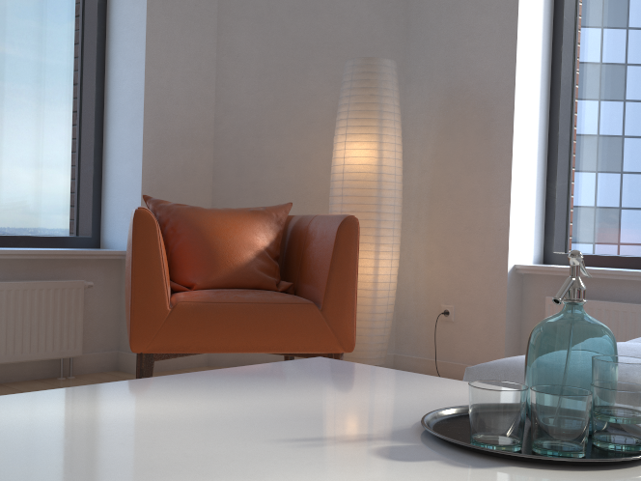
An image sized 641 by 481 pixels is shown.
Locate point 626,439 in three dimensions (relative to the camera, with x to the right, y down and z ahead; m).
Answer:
(0.40, 0.26, 1.13)

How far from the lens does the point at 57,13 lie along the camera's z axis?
4.29 meters

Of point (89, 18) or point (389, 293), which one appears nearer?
point (389, 293)

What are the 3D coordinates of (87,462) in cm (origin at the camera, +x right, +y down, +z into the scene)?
(-27, 26, 99)

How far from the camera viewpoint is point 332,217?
11.3ft

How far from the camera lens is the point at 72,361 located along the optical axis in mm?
3982

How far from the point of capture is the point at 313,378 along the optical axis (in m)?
1.62

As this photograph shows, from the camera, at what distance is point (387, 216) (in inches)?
158

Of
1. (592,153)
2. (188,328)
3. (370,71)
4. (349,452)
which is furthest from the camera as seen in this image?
(592,153)

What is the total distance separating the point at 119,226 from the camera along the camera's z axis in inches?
168

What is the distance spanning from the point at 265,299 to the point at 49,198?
63.2 inches

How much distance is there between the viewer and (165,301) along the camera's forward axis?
3.13 metres

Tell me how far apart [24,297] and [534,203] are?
8.06ft

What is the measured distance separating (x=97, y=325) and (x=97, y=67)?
1.31m

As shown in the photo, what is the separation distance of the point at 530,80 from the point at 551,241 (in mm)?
802

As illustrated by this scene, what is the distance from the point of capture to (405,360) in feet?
14.7

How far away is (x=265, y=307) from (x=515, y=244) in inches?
58.1

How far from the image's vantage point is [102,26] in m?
4.35

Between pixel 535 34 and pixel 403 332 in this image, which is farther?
pixel 403 332

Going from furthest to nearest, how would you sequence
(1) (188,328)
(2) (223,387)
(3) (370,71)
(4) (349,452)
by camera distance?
(3) (370,71)
(1) (188,328)
(2) (223,387)
(4) (349,452)

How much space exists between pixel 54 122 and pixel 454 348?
7.58ft

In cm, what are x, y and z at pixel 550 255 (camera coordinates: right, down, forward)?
(115, 8, 432)

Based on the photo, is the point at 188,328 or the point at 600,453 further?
the point at 188,328
